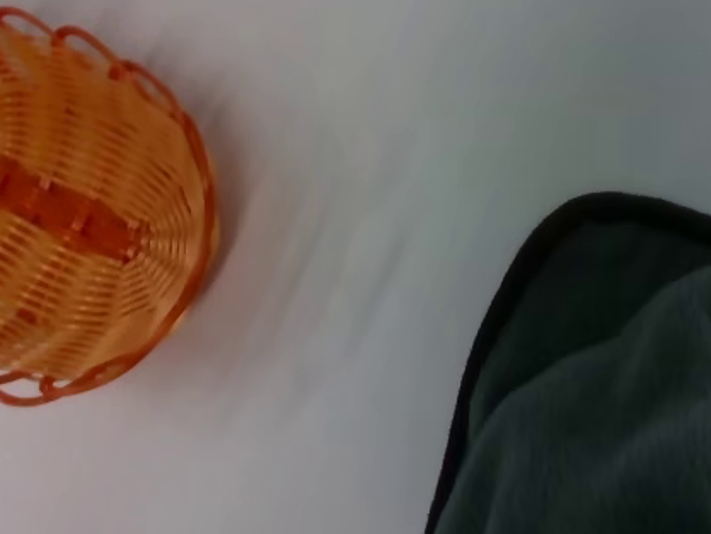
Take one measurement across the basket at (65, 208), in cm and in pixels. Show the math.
Actual size ~ 12.9 cm
Edges: (64, 28), (64, 394)
Size in the image = 394 - 28 = 366 px
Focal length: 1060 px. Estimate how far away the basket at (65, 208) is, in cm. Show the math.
Distance from the camera = focal length * actual size / size in the image = 1060 * 12.9 / 366 = 37.4 cm
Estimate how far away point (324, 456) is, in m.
0.363
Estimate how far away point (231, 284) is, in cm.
37.0
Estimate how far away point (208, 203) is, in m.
0.368
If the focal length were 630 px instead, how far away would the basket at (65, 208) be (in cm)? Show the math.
Distance from the camera = focal length * actual size / size in the image = 630 * 12.9 / 366 = 22.2 cm
